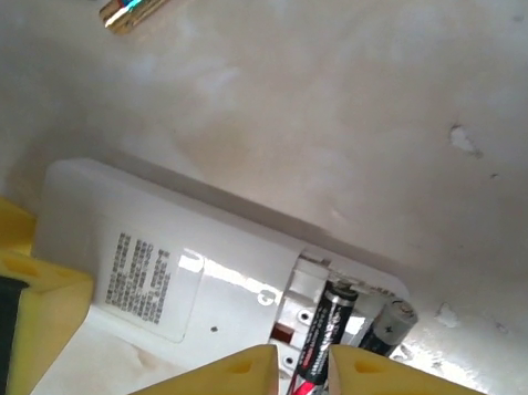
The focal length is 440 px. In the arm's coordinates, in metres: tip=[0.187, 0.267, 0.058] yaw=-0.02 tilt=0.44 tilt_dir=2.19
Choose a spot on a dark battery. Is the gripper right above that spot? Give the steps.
Dark battery: at (318, 335)
Going straight down, the gripper lands at: (334, 313)
Offset right in the image ≈ -0.005 m
Offset up in the image ≈ -0.008 m
Image right, in the arm's axes = (cos(yaw), sin(yaw)) = (cos(-0.02), sin(-0.02)) = (1.000, -0.020)
Image up, in the arm's axes = (-sin(yaw), cos(yaw)) = (0.020, 1.000)
Move = offset right × image right + offset up × image up = -0.005 × (1.000, -0.020) + (-0.008) × (0.020, 1.000) = (-0.005, -0.008) m
Target = tip + move = (0.187, 0.267) + (-0.005, -0.008) = (0.182, 0.259) m
Distance to move = √((-0.005)² + (-0.008)²) = 0.009 m
Lined up (within 0.02 m)? 0.009 < 0.02, so yes
